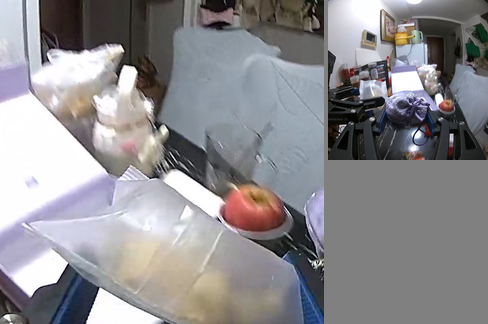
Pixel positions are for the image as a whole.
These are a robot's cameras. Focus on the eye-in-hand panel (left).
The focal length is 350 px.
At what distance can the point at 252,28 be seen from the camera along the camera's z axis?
7.403 ft

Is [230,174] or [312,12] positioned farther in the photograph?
[312,12]

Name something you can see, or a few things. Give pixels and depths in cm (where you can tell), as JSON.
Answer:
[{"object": "clear plastic bag", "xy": [182, 272]}, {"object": "red apple", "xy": [253, 207], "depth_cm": 40.8}, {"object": "glass", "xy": [233, 147]}, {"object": "white plush toy", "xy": [124, 124], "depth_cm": 51.9}, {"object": "pale blue pillow", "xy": [312, 118], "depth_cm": 63.7}, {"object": "open lilac box", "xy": [51, 210], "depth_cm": 44.2}]

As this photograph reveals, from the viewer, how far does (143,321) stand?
34.8 centimetres

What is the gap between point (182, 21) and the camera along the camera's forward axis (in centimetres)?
215.6

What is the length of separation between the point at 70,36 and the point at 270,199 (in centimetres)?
386.9

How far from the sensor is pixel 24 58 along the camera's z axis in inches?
41.46

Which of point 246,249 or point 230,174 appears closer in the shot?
point 246,249

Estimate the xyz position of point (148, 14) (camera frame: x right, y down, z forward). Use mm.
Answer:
(-120, -1164, 2584)

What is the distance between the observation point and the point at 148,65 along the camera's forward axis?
2705 millimetres

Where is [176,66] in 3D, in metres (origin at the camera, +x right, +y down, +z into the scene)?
(0.048, -0.325, 1.153)

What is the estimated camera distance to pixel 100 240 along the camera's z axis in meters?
0.091

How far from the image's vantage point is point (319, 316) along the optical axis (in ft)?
0.250

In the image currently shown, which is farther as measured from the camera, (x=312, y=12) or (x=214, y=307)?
(x=312, y=12)

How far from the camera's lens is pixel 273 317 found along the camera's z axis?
0.300ft

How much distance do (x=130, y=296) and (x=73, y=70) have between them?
0.572 meters

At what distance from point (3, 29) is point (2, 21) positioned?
0.025 metres

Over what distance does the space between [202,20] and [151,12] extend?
0.694 meters
